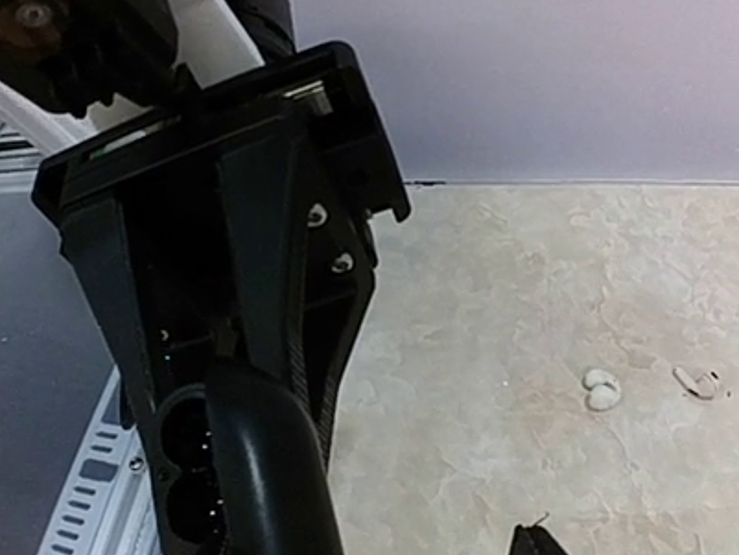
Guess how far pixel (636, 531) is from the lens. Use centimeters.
Roughly 31 centimeters.
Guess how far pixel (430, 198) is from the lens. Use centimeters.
Roughly 52 centimeters.
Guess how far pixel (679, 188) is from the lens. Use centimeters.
Roughly 48 centimeters.
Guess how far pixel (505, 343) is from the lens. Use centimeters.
Roughly 41 centimeters.
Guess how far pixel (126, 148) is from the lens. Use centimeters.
Roughly 15 centimeters.
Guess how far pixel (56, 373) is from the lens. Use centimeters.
Roughly 45 centimeters.
